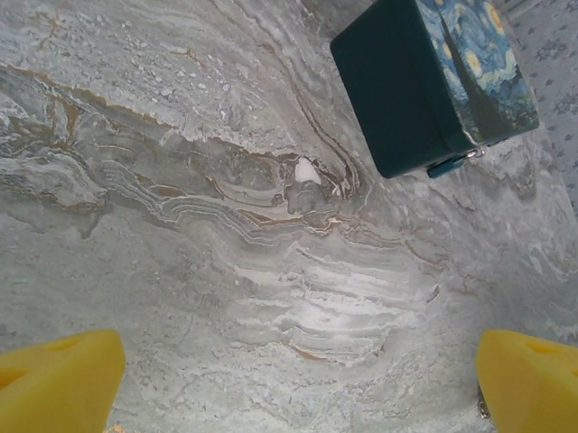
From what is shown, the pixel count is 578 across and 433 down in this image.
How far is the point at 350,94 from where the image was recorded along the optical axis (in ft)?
0.928

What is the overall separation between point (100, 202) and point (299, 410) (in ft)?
0.470

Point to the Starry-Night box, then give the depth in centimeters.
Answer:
(424, 81), 23.5 centimeters

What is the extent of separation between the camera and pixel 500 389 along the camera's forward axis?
3.26 inches

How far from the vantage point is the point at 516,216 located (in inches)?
17.05

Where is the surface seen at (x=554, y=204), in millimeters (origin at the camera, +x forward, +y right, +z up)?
(534, 397, 19)

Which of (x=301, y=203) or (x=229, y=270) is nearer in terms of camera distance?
(x=229, y=270)

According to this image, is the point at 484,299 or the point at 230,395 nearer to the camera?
the point at 230,395

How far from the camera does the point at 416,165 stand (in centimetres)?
26.4

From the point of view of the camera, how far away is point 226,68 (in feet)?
0.708

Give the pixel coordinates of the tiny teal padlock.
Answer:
(449, 166)

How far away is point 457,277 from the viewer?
0.314 m

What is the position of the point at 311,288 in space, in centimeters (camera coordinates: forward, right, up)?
(21.2, 1.1, -4.2)

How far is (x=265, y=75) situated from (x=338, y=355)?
0.605ft

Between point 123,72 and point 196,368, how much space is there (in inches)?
5.80

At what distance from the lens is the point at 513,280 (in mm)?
382

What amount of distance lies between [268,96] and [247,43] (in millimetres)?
38

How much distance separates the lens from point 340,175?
254 mm
